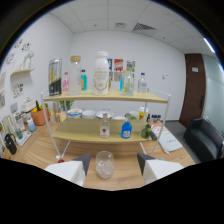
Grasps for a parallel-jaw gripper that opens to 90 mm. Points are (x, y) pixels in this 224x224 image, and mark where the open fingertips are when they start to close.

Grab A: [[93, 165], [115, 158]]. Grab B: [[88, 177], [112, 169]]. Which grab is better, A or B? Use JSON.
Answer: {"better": "A", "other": "slips"}

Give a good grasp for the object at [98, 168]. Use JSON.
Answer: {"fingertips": [[93, 161], [116, 161]]}

